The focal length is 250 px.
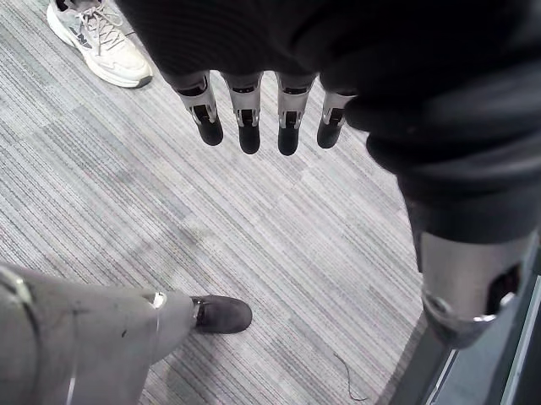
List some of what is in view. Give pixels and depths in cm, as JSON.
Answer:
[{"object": "floor", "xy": [254, 236], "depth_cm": 59.7}]

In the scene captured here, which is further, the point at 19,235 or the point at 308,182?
the point at 308,182

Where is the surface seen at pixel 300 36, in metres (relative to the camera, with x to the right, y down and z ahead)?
(0.005, -0.042, 0.062)

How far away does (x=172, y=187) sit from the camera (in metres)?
0.58

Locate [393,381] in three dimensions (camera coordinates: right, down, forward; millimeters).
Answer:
(257, 383, 573)

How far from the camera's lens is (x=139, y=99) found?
62.7 cm

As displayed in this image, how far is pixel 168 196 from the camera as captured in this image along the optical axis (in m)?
0.57

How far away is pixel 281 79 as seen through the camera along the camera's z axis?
119 millimetres

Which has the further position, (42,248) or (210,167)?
(210,167)

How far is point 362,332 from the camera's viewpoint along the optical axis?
0.59 meters

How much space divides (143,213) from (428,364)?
2.224 feet

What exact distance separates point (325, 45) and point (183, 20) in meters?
0.04

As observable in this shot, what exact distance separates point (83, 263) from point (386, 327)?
0.66m

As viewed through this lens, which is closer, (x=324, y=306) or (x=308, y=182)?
(x=324, y=306)

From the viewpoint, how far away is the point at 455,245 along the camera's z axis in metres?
0.07

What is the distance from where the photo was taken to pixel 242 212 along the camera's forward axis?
607mm

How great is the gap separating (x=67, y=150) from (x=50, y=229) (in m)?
0.17

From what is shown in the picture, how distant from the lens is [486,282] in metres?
0.07
